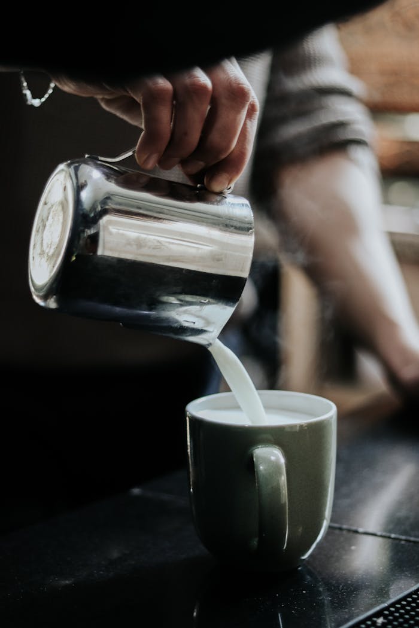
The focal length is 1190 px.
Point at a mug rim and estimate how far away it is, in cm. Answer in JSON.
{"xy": [264, 396], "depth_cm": 68.9}
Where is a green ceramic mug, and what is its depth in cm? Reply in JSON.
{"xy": [261, 478], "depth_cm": 60.2}
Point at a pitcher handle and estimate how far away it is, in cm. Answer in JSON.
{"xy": [131, 152], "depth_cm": 69.9}
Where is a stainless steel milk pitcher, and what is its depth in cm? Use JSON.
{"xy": [140, 250], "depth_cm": 58.3}
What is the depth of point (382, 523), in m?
0.710
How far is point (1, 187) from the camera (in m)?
0.930
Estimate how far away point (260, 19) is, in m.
0.419
